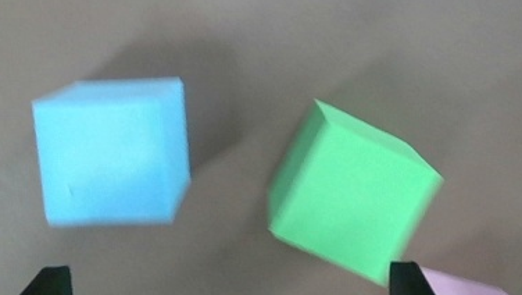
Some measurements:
Tap the green block @ (x=351, y=192) on its side farthest from the small matte light blue cube @ (x=114, y=152). Does it scoot right or left as the camera sees it?
1: right 2: left
Answer:
2
Starting your eye at the small matte light blue cube @ (x=114, y=152) in the image and moving it to the green block @ (x=351, y=192), does your gaze move right or left?
1: left 2: right
Answer:
2
